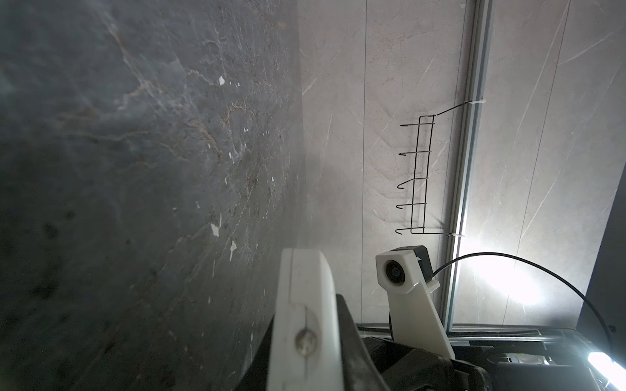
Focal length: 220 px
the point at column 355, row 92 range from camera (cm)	63.4
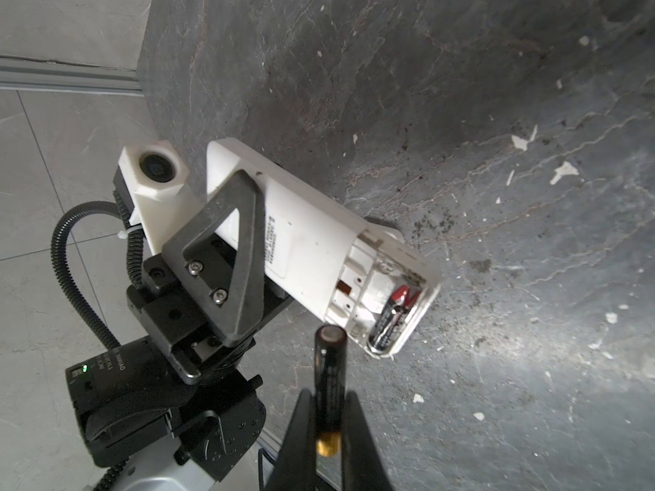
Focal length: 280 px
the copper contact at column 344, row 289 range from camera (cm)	12.3
